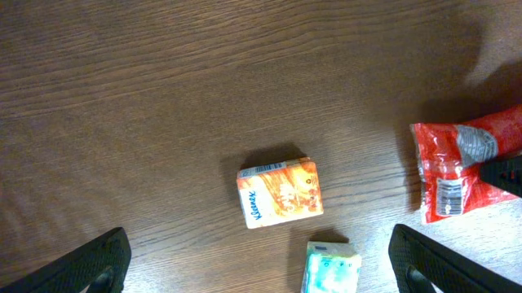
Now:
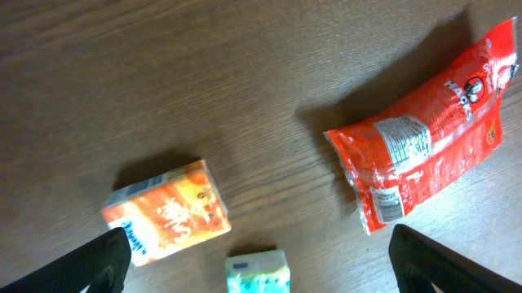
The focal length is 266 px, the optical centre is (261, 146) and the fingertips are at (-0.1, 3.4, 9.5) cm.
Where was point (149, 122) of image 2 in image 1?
[277, 123]
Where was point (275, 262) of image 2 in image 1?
[349, 251]
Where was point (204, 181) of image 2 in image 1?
[313, 170]
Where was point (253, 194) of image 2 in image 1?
[339, 191]
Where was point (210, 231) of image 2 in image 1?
[308, 211]
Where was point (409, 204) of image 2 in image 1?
[469, 203]
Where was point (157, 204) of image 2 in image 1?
[276, 182]
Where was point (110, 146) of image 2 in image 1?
[247, 136]
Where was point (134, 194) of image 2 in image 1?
[261, 172]
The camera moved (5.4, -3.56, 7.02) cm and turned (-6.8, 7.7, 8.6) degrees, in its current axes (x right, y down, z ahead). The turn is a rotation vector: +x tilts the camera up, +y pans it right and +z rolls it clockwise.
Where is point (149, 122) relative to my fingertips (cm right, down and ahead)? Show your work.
Same point in image 1: (277, 123)
Lens distortion: small
Corrected for the turn = (277, 123) rotated by (6.8, -7.7, -8.6) degrees = (235, 91)
Disparity in x = 235 − 149 = 86 px
Pixels from centre = 235 − 261 = -26 px
Depth = (focal length × move right − pixels from centre × move ahead) / disparity = (266 × 5.4 − (-26) × 7.02) / 86 = (1436.4 − (-182.52)) / 86 = 1618.92 / 86 = 18.8 cm
Right of the camera = (x − centre x) × depth / focal length = (149 − 261) × 18.8 / 266 = -7.9 cm
Down from the camera = (y − centre y) × depth / focal length = (122 − 146) × 18.8 / 266 = -1.7 cm
Offset = (right, down, depth) − fingertips = (-7.9, -1.7, 18.8) − (-0.1, 3.4, 9.5) = (-7.8, -5.1, 9.3) cm
Is that point where the fingertips would close? no
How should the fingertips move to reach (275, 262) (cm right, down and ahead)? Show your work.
Same point in image 1: (349, 251)
Lens distortion: small
Corrected for the turn = (349, 251) rotated by (6.8, -7.7, -8.6) degrees = (320, 202)
Disparity in y = 202 − 262 = -60 px
Pixels from centre = 202 − 146 = 56 px
Depth = (focal length × move down − pixels from centre × move ahead) / disparity = (266 × (-3.56) − 56 × 7.02) / (-60) = (-946.96 − 393.12) / (-60) = -1340.08 / (-60) = 22.3 cm
Right of the camera = (x − centre x) × depth / focal length = (275 − 261) × 22.3 / 266 = 1.2 cm
Down from the camera = (y − centre y) × depth / focal length = (262 − 146) × 22.3 / 266 = 9.7 cm
Offset = (right, down, depth) − fingertips = (1.2, 9.7, 22.3) − (-0.1, 3.4, 9.5) = (1.3, 6.3, 12.8) cm
Is that point where the fingertips would close? no
